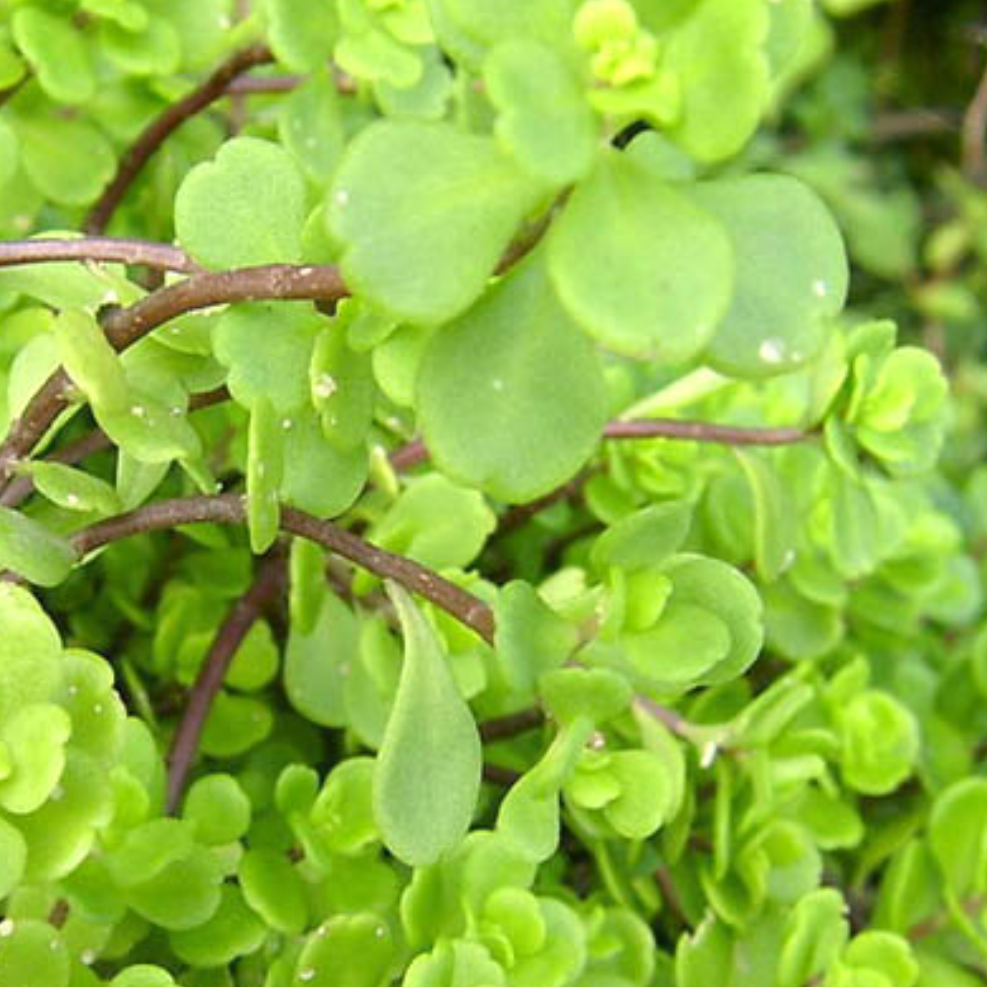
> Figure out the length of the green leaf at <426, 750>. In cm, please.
2.0 centimeters
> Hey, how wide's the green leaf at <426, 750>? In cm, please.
0.7 centimeters
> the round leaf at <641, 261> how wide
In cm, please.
1.3 centimeters
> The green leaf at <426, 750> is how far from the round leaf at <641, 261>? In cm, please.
4.5 centimeters
